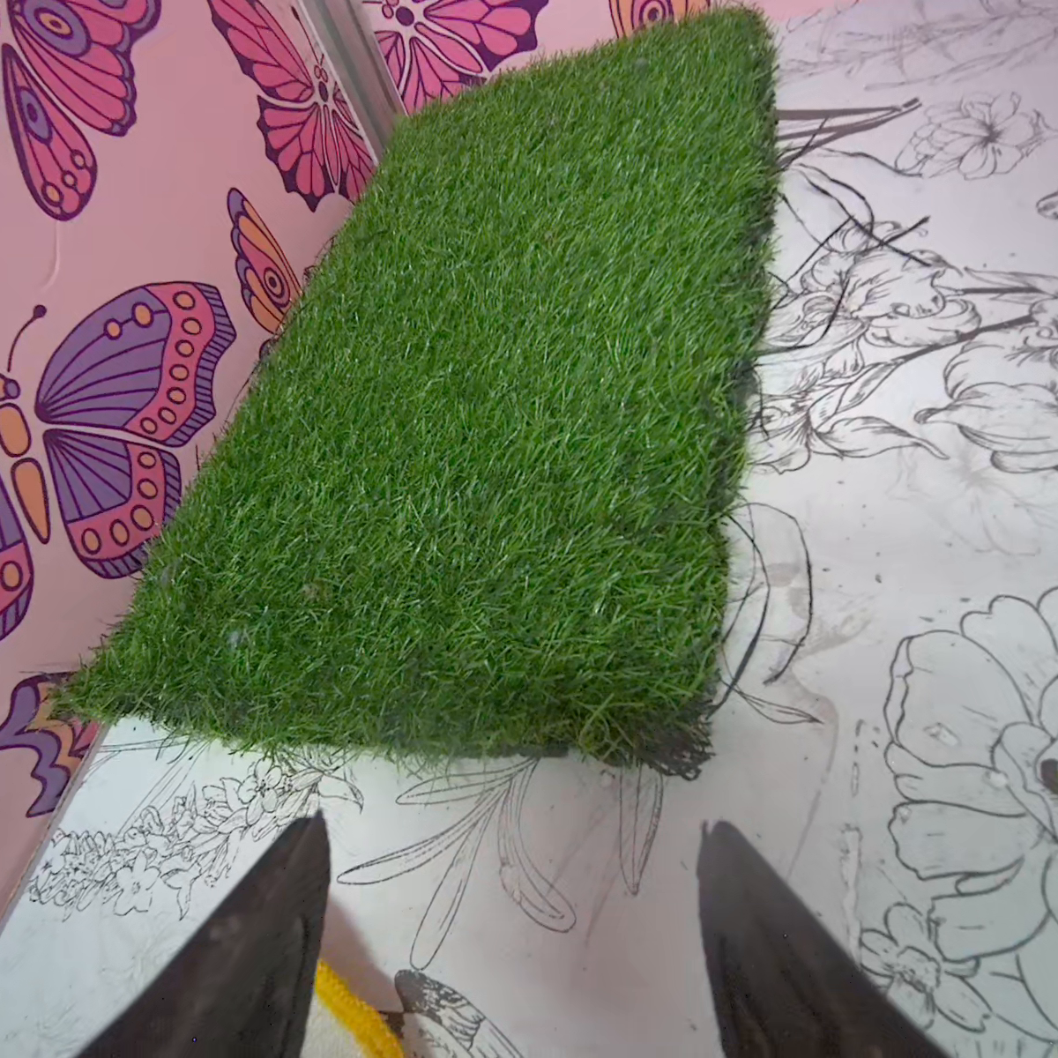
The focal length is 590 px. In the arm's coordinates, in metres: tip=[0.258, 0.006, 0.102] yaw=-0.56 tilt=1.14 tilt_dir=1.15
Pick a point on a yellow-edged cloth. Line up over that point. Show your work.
Yellow-edged cloth: at (351, 1002)
Where the gripper would land: (618, 915)
Gap right in the picture ≈ -0.079 m
Gap up in the picture ≈ -0.017 m
Picture right, in the arm's axes = (cos(yaw), sin(yaw)) = (cos(-0.56), sin(-0.56)) = (0.847, -0.531)
Picture up, in the arm's axes = (-sin(yaw), cos(yaw)) = (0.531, 0.847)
Move = gap right · picture right + gap up · picture up = -0.079 · (0.847, -0.531) + (-0.017) · (0.531, 0.847) = (-0.076, 0.028) m
Goal = tip + move = (0.258, 0.006) + (-0.076, 0.028) = (0.182, 0.034) m
Length of the move = √((-0.076)² + 0.028²) = 0.081 m
Already lined up (within 0.02 m)? 0.081 ≥ 0.02, so no
